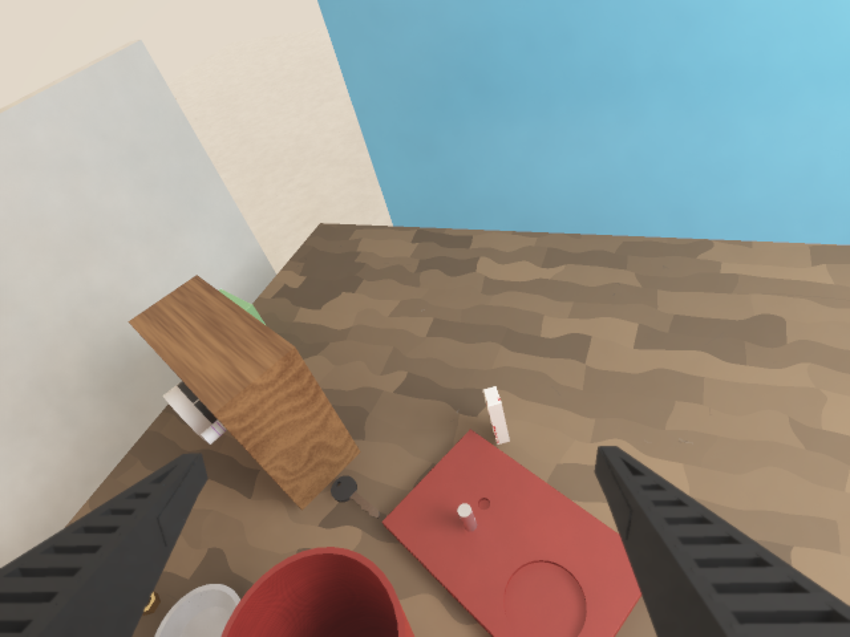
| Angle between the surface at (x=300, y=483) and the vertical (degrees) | 0° |
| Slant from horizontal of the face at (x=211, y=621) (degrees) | 0° |
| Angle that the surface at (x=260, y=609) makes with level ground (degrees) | 83° |
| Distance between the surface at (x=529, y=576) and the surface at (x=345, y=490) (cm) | 15 centimetres |
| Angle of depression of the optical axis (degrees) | 43° |
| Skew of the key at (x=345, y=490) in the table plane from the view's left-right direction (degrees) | 50° |
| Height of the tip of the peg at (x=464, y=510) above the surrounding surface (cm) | 2 centimetres |
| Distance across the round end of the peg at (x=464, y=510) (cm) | 1 centimetre |
